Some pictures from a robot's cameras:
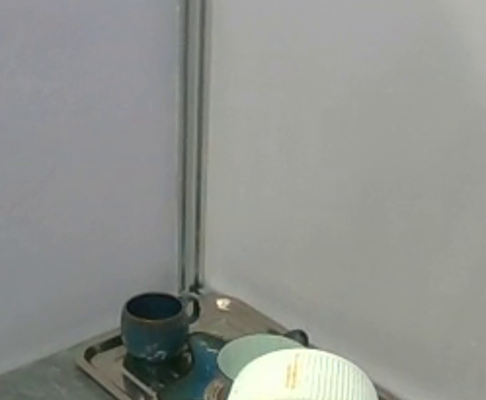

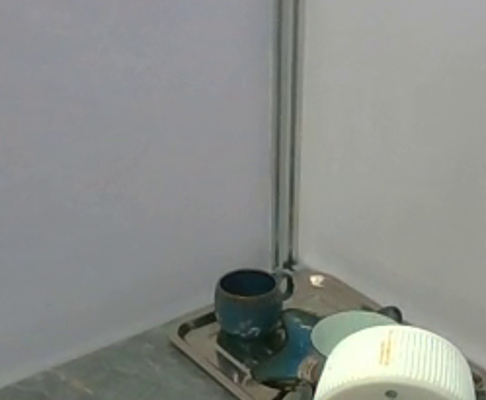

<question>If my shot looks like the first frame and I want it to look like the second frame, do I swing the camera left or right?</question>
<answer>left</answer>
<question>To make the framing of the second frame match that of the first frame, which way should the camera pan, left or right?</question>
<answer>right</answer>
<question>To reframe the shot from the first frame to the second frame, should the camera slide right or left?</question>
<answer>left</answer>
